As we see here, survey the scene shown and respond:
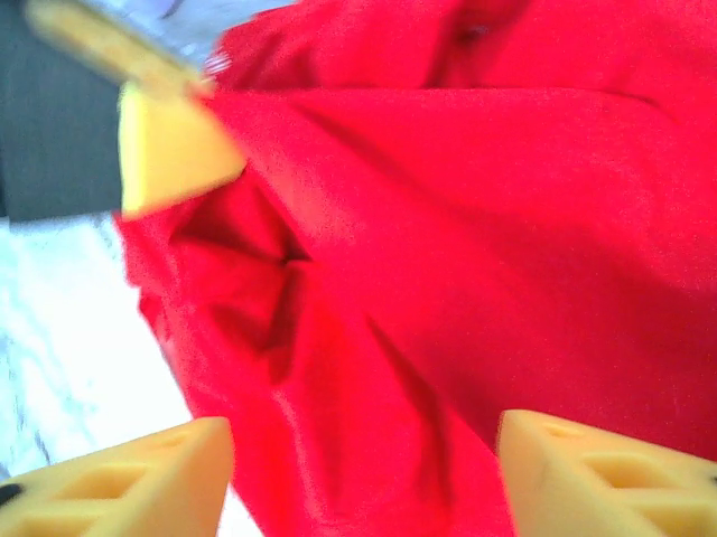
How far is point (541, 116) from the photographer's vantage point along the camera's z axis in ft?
0.533

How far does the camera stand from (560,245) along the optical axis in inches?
6.43

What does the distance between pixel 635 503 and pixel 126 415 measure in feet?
1.010

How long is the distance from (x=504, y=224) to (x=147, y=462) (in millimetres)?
136

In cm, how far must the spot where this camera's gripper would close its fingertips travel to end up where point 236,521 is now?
18.5

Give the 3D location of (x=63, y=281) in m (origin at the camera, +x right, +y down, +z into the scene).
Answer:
(-0.245, 0.010, 0.358)

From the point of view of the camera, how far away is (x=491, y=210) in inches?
6.38

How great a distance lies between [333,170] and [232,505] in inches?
7.80

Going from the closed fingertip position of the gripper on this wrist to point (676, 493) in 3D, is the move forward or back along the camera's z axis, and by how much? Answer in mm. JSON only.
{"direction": "back", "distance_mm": 34}

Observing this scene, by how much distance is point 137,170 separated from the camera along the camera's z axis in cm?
11.7

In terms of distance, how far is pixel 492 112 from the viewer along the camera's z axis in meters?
0.159

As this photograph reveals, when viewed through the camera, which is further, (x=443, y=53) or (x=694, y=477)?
(x=443, y=53)

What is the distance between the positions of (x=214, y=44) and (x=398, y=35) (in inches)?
9.05

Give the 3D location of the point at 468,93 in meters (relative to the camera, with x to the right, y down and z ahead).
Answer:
(0.039, -0.063, 0.157)

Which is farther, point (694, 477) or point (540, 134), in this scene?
point (540, 134)

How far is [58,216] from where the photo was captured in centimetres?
12.3

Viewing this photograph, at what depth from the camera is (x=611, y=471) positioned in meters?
0.072

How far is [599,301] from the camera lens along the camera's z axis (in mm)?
161

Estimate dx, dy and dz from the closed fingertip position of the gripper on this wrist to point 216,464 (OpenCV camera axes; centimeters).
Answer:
(-2.9, 0.3, -0.8)

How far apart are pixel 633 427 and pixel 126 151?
0.608ft

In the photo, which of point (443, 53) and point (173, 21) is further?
point (173, 21)

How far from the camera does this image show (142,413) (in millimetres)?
283

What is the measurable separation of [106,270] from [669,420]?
36.1cm

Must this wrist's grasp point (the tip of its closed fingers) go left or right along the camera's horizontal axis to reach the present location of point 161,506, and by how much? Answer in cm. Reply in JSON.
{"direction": "left", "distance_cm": 3.0}

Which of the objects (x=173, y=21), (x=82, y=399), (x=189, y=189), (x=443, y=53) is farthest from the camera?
(x=173, y=21)

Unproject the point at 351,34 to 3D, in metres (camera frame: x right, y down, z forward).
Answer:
(-0.004, -0.102, 0.188)

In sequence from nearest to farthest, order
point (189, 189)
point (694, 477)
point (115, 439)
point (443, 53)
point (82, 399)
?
point (694, 477) → point (189, 189) → point (443, 53) → point (115, 439) → point (82, 399)
